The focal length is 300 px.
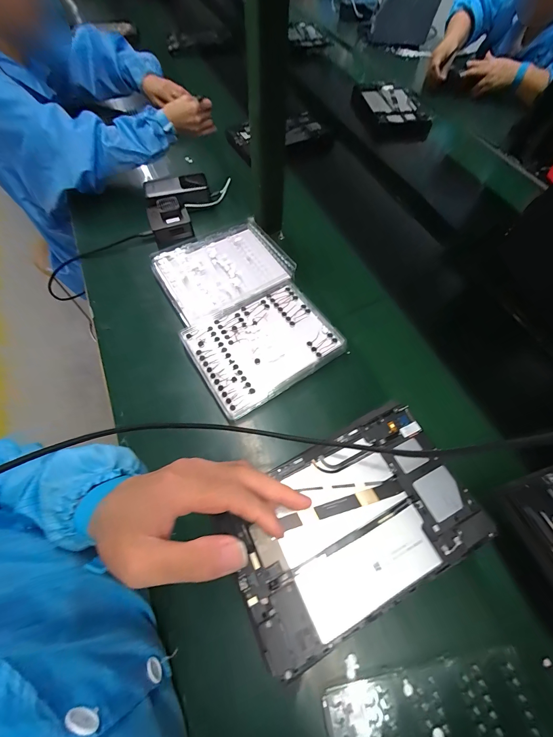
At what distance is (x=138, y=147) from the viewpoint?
590 mm

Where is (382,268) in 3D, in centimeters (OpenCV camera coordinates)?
(24.3, -22.9, 68.6)

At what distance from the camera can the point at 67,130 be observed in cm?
58.5

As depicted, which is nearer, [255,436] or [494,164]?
[255,436]

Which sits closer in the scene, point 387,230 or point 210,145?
point 387,230

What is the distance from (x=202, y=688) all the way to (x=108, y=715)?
16.2 cm

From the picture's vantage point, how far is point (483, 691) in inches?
12.25

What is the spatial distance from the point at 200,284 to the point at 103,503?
394 mm

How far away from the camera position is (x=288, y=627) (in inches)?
10.02

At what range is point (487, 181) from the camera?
882 mm

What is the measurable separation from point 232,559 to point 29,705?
12.4cm

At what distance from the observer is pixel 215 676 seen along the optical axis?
317 mm

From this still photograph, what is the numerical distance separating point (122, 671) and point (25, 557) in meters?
0.11

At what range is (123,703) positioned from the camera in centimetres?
21.2

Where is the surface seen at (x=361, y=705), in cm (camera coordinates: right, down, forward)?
(8.6, 34.2, 30.5)

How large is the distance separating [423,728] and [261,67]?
31.04 inches

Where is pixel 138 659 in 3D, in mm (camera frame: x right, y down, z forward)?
(-118, 249, 257)

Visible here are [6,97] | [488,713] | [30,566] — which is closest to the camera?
[30,566]

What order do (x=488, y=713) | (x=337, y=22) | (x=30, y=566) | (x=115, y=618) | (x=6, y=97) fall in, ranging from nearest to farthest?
(x=30, y=566), (x=115, y=618), (x=488, y=713), (x=6, y=97), (x=337, y=22)

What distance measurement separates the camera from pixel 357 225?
2.188 ft

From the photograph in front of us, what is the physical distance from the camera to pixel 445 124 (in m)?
1.01

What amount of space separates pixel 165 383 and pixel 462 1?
1.39 meters

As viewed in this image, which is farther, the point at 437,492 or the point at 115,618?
the point at 437,492
